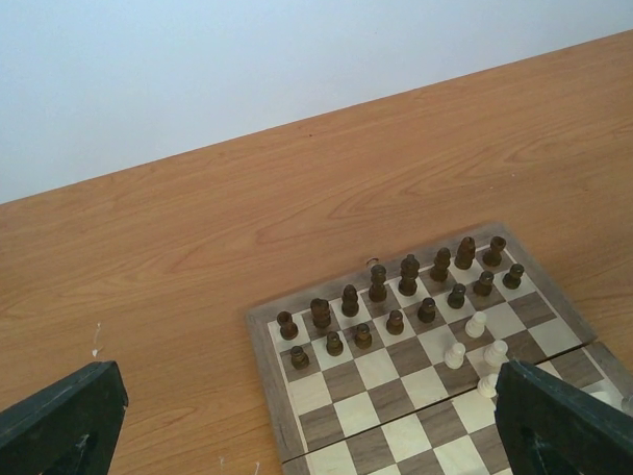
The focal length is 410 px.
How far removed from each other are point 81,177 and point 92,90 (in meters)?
0.142

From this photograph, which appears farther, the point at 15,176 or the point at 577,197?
the point at 15,176

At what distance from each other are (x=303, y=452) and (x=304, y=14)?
482 millimetres

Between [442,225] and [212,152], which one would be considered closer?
[442,225]

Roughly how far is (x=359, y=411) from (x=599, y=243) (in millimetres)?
314

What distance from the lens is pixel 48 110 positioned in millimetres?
498

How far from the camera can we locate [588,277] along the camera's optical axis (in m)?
0.413

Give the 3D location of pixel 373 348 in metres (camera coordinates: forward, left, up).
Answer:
(0.365, -0.051, -0.099)

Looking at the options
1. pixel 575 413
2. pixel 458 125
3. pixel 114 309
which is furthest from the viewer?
pixel 458 125

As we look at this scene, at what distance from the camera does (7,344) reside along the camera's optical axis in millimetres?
432

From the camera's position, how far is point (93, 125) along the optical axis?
52.8 cm

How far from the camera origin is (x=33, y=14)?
420mm

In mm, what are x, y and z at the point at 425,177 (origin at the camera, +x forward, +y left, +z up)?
(517, -137, 75)

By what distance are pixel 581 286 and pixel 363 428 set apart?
0.859 feet

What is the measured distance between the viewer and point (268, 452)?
13.52 inches

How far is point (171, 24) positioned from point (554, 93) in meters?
0.527

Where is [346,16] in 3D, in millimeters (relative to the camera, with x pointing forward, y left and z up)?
(518, -38, 282)

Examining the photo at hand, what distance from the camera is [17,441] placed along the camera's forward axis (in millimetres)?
61

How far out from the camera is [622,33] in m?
0.661

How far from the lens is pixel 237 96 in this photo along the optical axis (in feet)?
1.829

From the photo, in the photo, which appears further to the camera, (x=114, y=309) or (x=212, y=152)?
(x=212, y=152)

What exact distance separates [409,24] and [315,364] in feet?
1.509

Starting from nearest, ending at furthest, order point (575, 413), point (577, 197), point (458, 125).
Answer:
point (575, 413), point (577, 197), point (458, 125)
